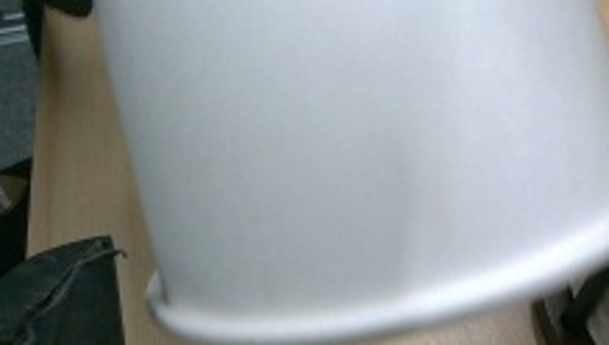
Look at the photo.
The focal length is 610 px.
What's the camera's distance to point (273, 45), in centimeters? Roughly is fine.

Approximately 7 centimeters.

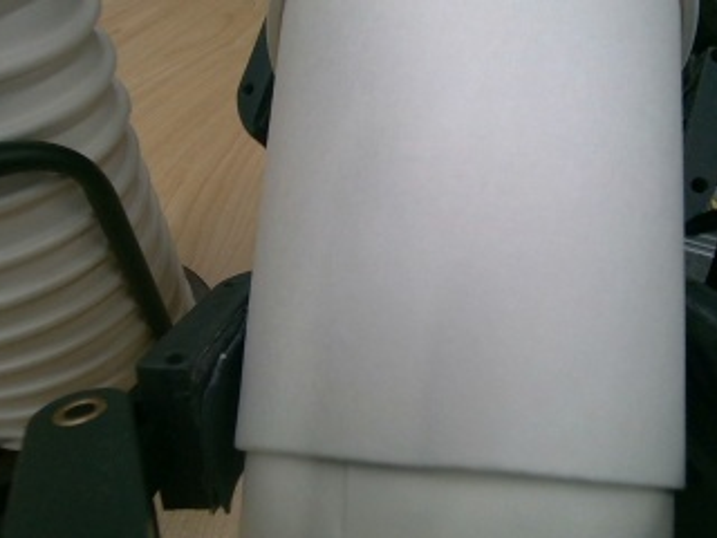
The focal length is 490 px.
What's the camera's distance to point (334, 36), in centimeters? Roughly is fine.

Approximately 7 centimeters.

